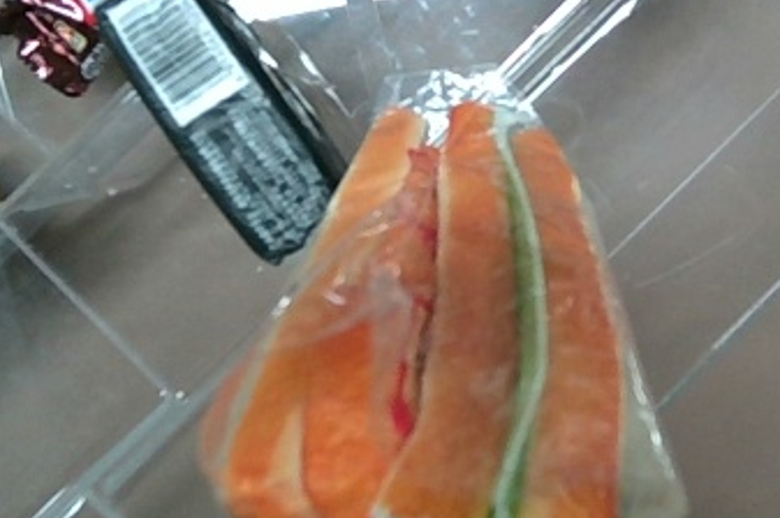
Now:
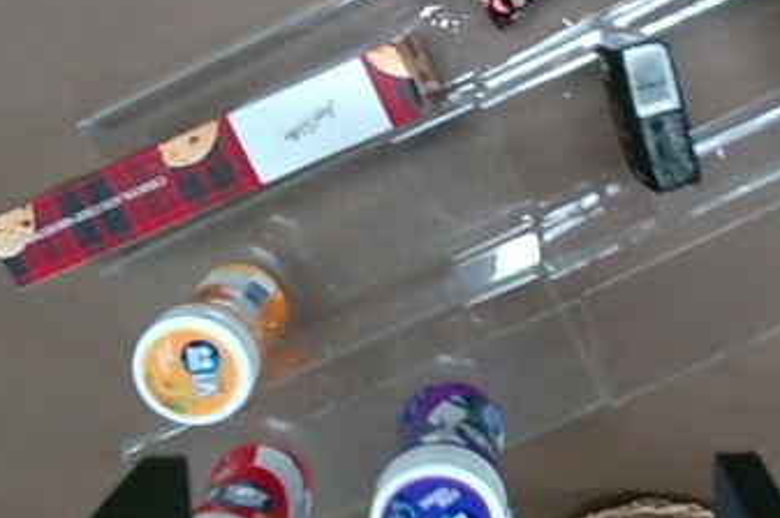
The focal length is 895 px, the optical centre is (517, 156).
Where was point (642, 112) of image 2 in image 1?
[183, 117]
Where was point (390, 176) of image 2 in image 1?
[23, 388]
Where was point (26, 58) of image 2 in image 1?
out of view
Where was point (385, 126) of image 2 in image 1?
out of view
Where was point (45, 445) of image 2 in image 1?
out of view
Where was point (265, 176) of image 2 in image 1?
out of view
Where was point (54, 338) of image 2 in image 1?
out of view
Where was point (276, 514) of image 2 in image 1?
out of view
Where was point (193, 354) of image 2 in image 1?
out of view
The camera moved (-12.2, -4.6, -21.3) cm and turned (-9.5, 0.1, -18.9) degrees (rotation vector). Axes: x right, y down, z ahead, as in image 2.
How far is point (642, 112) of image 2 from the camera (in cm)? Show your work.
Match in image 1: (183, 117)
Lens distortion: small
With the camera's turn undone = (183, 117) rotated by (9.5, -0.1, 18.9) degrees = (227, -143)
Shift in x = 227 - 642 = -415 px
Pixels from centre = 227 - 517 = -290 px
Depth = (focal length · move right - pixels from centre · move ahead) / shift = (895 · (-12.2) - (-290) · (-21.3)) / (-415) = (-10919 - 6177) / (-415) = -17096 / (-415) = 41.2 cm
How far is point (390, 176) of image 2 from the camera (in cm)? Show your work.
Match in image 1: (23, 388)
Lens distortion: small
With the camera's turn undone = (23, 388) rotated by (9.5, -0.1, 18.9) degrees = (4, 69)
Shift in x = 4 - 390 = -386 px
Pixels from centre = 4 - 517 = -513 px
Depth = (focal length · move right - pixels from centre · move ahead) / shift = (895 · (-12.2) - (-513) · (-21.3)) / (-386) = (-10919 - 10926.9) / (-386) = -21845.9 / (-386) = 56.6 cm
